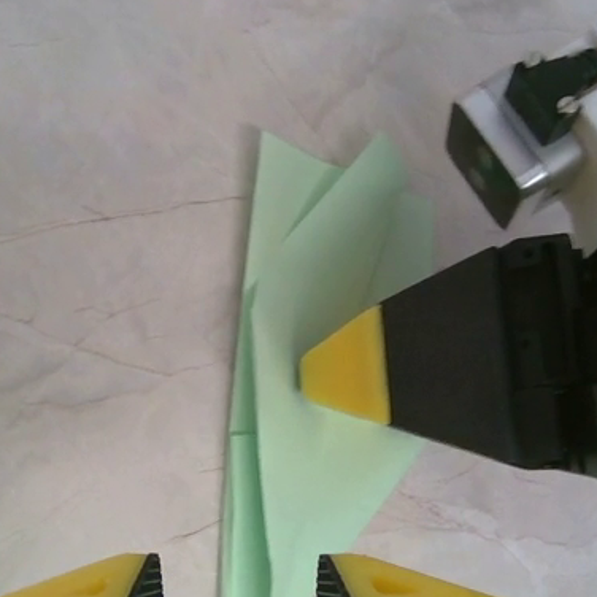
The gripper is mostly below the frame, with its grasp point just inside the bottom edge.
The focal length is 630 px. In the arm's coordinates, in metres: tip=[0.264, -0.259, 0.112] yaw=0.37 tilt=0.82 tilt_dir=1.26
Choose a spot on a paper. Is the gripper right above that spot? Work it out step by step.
Paper: at (340, 237)
Spot straight below the gripper: (49, 523)
Offset right in the image ≈ 0.105 m
Offset up in the image ≈ 0.097 m
Image right, in the arm's axes = (cos(yaw), sin(yaw)) = (cos(0.37), sin(0.37)) = (0.932, 0.362)
Image up, in the arm's axes = (-sin(yaw), cos(yaw)) = (-0.362, 0.932)
Move = offset right * image right + offset up * image up = 0.105 * (0.932, 0.362) + 0.097 * (-0.362, 0.932) = (0.063, 0.128) m
Target = tip + move = (0.264, -0.259) + (0.063, 0.128) = (0.327, -0.131) m
Length of the move = sqrt(0.063^2 + 0.128^2) = 0.143 m
Lined up (within 0.02 m)? 0.143 >= 0.02, so no
